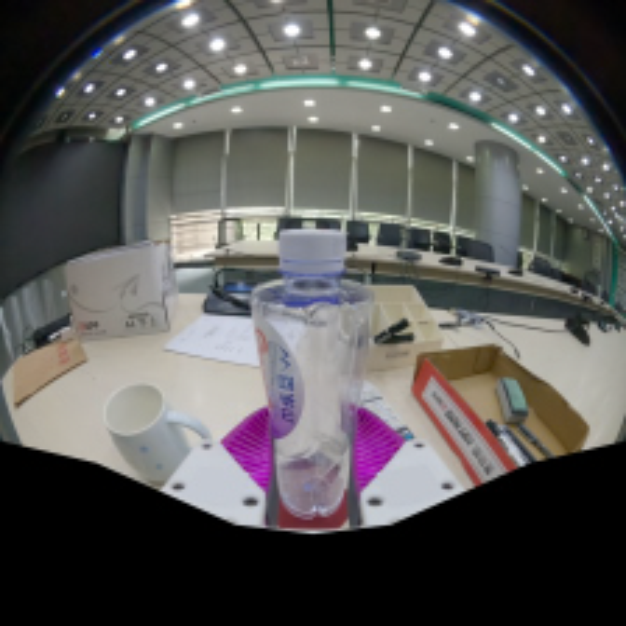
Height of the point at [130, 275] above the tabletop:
0.160 metres
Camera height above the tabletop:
0.270 metres
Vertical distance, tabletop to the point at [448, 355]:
0.061 metres
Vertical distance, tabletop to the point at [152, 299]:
0.091 metres
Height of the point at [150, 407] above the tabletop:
0.074 metres
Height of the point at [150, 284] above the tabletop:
0.128 metres
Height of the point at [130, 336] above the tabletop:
0.000 metres
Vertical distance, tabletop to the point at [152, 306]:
0.073 metres
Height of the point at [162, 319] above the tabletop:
0.037 metres
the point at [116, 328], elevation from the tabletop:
0.028 metres
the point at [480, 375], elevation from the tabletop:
0.000 metres
